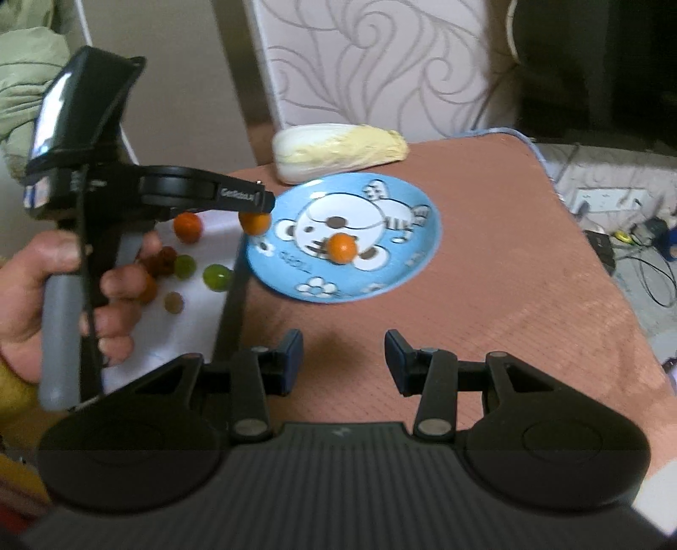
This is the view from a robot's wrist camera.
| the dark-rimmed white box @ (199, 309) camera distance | 31.0 cm |
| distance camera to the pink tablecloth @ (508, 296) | 27.0 cm |
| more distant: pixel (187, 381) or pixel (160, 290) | pixel (160, 290) |
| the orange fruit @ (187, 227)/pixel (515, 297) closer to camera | pixel (515, 297) |
